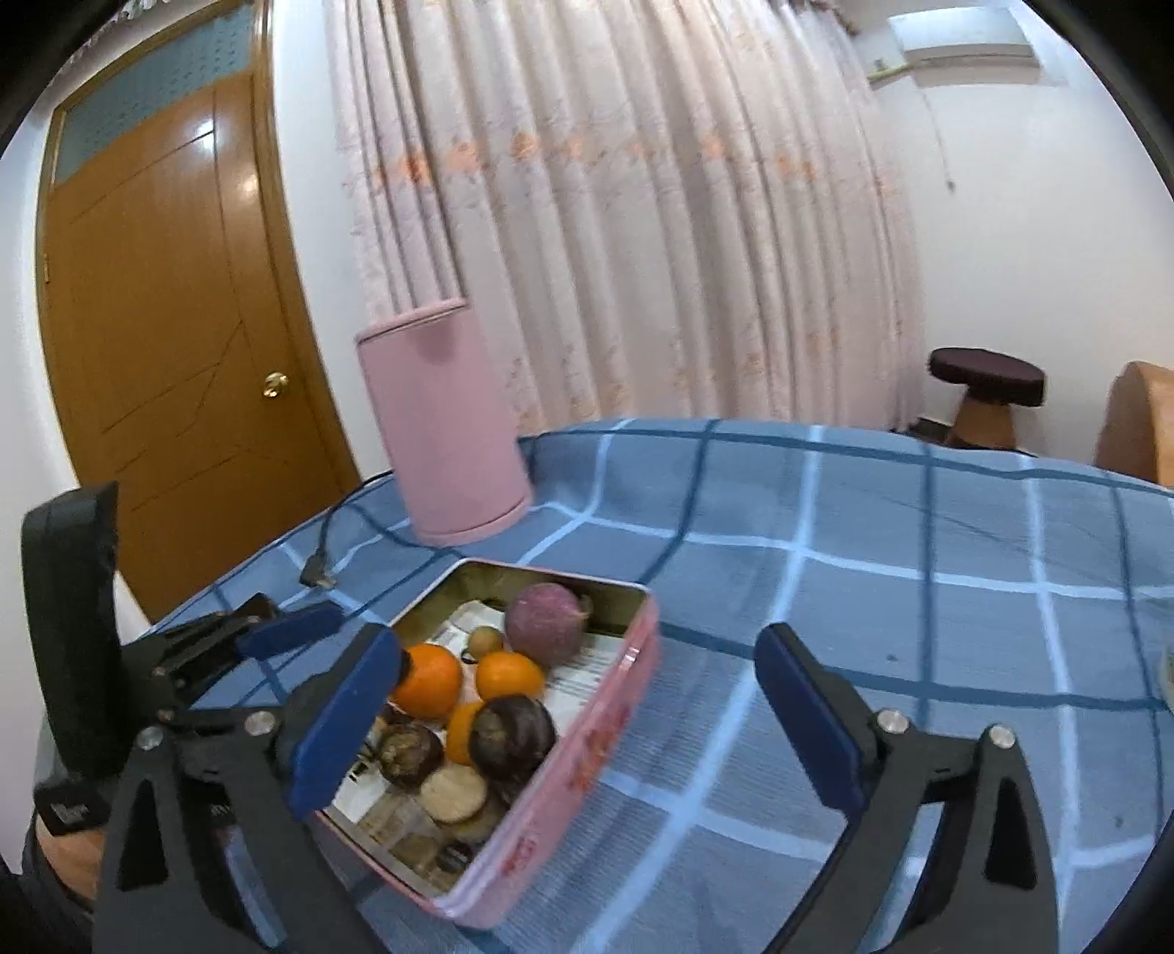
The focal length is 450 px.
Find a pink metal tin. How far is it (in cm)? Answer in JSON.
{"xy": [588, 742], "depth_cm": 17.9}
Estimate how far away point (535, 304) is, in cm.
104.4
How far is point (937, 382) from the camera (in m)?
1.74
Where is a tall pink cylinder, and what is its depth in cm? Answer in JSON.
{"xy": [448, 425], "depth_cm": 39.6}
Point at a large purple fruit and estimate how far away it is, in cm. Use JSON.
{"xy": [547, 623], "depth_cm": 24.8}
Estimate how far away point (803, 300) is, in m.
1.38
